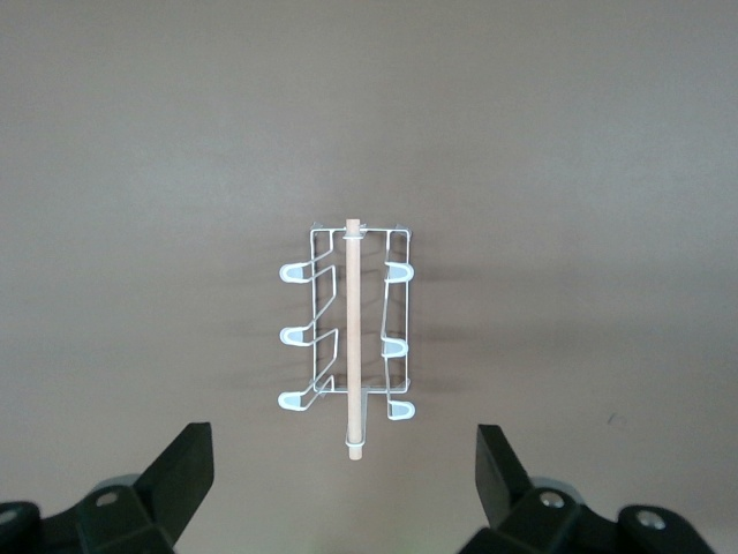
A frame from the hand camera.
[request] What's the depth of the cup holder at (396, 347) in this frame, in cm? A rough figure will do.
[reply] 47
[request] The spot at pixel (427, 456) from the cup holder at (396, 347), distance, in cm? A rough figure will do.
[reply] 27
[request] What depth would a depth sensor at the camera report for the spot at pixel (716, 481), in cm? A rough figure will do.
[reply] 65
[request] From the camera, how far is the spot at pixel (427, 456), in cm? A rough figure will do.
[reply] 65
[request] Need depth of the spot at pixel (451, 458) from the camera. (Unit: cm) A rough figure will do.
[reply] 65
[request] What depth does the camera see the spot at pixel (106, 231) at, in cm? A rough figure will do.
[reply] 62
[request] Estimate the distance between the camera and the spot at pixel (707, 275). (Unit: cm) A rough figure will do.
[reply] 61
